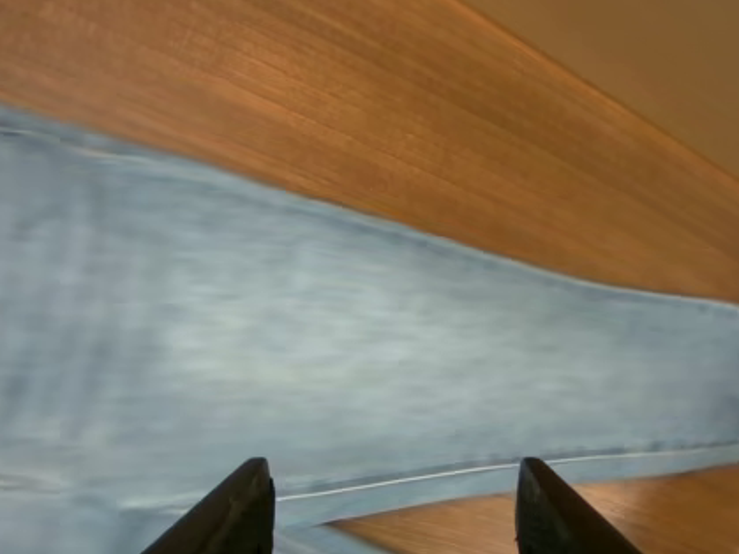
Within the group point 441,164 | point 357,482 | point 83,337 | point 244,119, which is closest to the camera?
point 83,337

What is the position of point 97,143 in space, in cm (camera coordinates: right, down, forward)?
(-17.6, -8.7, 38.2)

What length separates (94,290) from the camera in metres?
0.361

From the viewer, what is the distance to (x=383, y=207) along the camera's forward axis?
1.455ft

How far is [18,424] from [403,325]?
0.813 feet

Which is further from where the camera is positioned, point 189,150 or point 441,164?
point 441,164

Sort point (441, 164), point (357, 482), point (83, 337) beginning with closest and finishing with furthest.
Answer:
point (83, 337) < point (357, 482) < point (441, 164)

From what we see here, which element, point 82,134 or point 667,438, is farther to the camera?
point 667,438

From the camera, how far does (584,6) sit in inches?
18.69

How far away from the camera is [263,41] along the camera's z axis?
44.1 centimetres

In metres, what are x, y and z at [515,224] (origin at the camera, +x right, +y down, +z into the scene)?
(0.125, -0.044, 0.483)

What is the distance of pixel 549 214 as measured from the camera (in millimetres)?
498

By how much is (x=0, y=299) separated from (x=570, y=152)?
0.459 metres

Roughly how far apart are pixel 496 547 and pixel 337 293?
0.220m

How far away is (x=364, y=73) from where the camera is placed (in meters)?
0.466

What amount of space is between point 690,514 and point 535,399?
18.6 centimetres

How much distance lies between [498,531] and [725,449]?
0.839 ft

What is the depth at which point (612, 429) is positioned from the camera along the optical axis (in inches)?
18.54

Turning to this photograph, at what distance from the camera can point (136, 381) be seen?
1.173 feet

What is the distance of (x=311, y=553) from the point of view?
1.210ft

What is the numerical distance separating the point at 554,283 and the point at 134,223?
1.084ft

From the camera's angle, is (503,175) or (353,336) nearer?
(353,336)

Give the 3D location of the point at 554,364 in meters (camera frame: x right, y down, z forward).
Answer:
(0.154, 0.072, 0.465)
